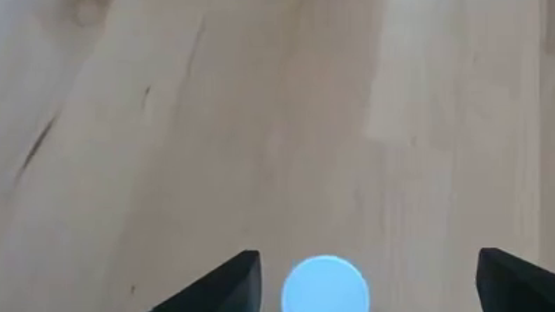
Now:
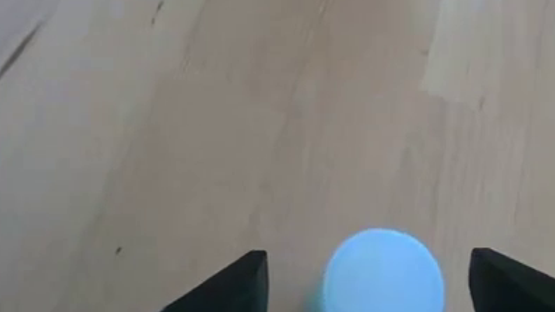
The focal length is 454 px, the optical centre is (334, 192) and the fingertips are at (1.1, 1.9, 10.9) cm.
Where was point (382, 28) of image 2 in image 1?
[329, 89]
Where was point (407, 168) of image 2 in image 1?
[356, 201]
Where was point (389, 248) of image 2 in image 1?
[328, 270]
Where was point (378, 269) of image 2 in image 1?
[320, 286]
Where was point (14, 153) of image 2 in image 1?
[48, 215]
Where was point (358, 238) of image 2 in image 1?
[303, 266]
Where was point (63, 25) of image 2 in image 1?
[74, 112]
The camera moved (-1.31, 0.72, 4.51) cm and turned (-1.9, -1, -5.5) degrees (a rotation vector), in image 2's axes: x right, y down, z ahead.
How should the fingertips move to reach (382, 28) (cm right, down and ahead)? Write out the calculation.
In image 1: (329, 89)
Lens distortion: small
Corrected for the turn = (329, 89) rotated by (1.9, 1, 5.5) degrees = (348, 73)
Disparity in y = 73 - 28 = 45 px
Pixels from centre = 73 - 192 = -119 px
Depth = (focal length × move down - pixels from centre × move ahead) / disparity = (454 × 0.72 - (-119) × 4.51) / 45 = (326.88 - (-536.69)) / 45 = 863.57 / 45 = 19.2 cm
Right of the camera = (x - centre x) × depth / focal length = (382 - 334) × 19.2 / 454 = 2.0 cm
Down from the camera = (y - centre y) × depth / focal length = (28 - 192) × 19.2 / 454 = -6.9 cm
Offset = (right, down, depth) - fingertips = (2.0, -6.9, 19.2) - (1.1, 1.9, 10.9) = (0.9, -8.8, 8.3) cm
If I closed now, would that point be between the fingertips? no
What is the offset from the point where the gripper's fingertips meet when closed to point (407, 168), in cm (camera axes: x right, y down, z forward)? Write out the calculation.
In image 1: (356, 201)
Lens distortion: small
Corrected for the turn = (356, 201) rotated by (1.9, 1, 5.5) degrees = (364, 188)
Disparity in x = 364 - 407 = -43 px
Pixels from centre = 364 - 334 = 30 px
Depth = (focal length × move right - pixels from centre × move ahead) / disparity = (454 × (-1.31) - 30 × 4.51) / (-43) = (-594.74 - 135.3) / (-43) = -730.04 / (-43) = 17.0 cm
Right of the camera = (x - centre x) × depth / focal length = (407 - 334) × 17.0 / 454 = 2.7 cm
Down from the camera = (y - centre y) × depth / focal length = (168 - 192) × 17.0 / 454 = -0.9 cm
Offset = (right, down, depth) - fingertips = (2.7, -0.9, 17.0) - (1.1, 1.9, 10.9) = (1.6, -2.8, 6.1) cm
If I closed now, would that point be between the fingertips? no
